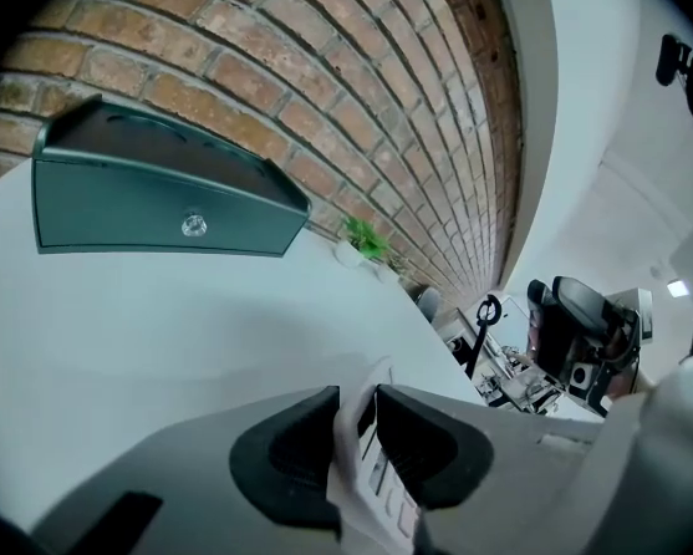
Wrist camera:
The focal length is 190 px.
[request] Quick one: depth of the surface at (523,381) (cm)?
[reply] 114.2
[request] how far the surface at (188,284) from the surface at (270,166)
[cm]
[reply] 21.0
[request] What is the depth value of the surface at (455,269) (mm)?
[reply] 1056
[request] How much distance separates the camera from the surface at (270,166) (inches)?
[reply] 9.9
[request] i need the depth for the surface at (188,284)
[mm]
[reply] 129
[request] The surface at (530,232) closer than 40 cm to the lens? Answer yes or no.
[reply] No
